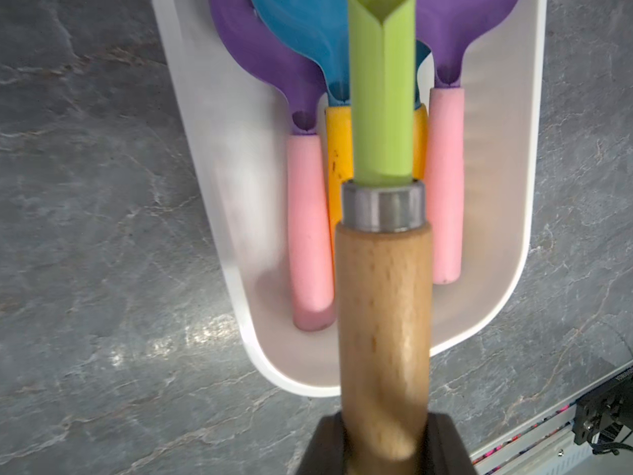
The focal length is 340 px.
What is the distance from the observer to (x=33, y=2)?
15.3 cm

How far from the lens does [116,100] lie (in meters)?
0.17

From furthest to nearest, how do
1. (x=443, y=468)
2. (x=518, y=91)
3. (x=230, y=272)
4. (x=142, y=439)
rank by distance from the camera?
1. (x=142, y=439)
2. (x=518, y=91)
3. (x=230, y=272)
4. (x=443, y=468)

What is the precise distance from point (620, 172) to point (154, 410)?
426mm

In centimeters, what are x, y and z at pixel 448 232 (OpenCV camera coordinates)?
(7.3, -0.3, 17.7)

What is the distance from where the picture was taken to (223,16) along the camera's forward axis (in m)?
0.15

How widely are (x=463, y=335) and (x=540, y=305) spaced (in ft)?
0.58

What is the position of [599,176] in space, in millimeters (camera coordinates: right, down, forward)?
(268, -55, 281)

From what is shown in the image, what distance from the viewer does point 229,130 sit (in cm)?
18.2

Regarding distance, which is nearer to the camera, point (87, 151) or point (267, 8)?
point (267, 8)

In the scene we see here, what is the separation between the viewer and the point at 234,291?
13.6 cm

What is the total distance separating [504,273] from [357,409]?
6.33 inches

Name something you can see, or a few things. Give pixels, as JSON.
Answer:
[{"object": "rake", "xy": [383, 320]}]

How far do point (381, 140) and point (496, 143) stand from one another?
0.15 metres

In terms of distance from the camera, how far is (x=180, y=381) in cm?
21.2

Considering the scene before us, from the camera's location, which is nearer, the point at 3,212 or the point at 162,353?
the point at 3,212

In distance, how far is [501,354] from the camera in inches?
11.83

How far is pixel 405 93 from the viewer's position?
5.9 centimetres
